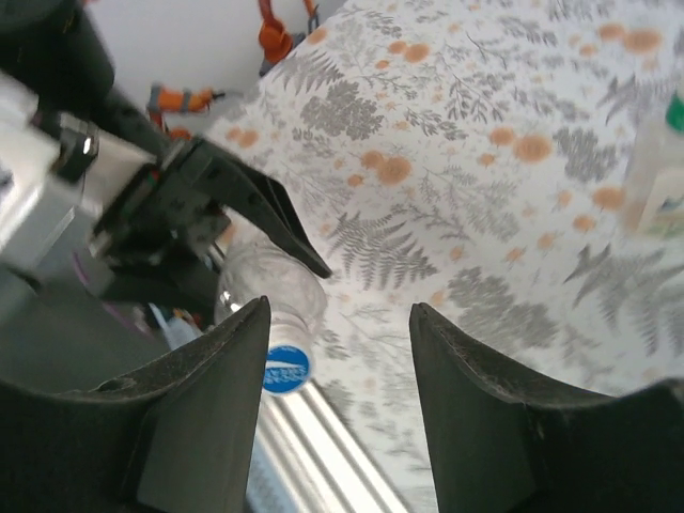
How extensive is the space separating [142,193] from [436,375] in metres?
0.178

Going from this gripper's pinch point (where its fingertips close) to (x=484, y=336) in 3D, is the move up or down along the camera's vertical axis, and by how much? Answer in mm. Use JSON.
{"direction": "down", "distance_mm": 65}

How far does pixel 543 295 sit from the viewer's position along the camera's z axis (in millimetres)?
432

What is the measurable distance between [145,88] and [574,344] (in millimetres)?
752

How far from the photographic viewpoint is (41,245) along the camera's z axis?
166 mm

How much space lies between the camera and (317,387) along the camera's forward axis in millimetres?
480

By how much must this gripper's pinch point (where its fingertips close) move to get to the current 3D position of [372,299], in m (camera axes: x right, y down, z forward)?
(0.035, 0.034, 0.351)

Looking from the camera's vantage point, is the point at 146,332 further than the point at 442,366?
Yes

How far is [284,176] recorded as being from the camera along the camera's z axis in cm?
64.2

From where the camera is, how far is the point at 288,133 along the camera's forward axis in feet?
2.241

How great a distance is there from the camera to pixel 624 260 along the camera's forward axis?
41.7cm

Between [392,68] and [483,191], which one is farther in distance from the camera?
[392,68]

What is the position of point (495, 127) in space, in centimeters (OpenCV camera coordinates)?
(19.5, -16.4, 54.0)

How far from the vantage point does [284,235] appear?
0.855 feet

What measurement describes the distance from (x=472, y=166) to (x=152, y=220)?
0.411 m

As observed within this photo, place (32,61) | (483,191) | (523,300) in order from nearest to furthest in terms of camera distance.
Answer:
(32,61) → (523,300) → (483,191)

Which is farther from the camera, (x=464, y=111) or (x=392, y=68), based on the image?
(x=392, y=68)

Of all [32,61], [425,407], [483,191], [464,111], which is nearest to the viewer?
[425,407]

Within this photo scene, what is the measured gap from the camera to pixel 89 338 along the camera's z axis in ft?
2.132

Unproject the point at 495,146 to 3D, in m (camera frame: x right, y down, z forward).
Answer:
(0.191, -0.136, 0.528)

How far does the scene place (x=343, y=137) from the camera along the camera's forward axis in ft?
2.074

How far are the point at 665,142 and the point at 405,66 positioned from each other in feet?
1.383

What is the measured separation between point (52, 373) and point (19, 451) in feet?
2.483

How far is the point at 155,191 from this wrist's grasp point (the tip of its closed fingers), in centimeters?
12.6

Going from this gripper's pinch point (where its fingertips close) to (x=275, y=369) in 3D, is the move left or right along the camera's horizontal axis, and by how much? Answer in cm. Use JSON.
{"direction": "left", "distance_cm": 2.9}

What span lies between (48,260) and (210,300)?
10.5 centimetres

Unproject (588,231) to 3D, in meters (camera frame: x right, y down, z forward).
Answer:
(0.259, -0.025, 0.442)
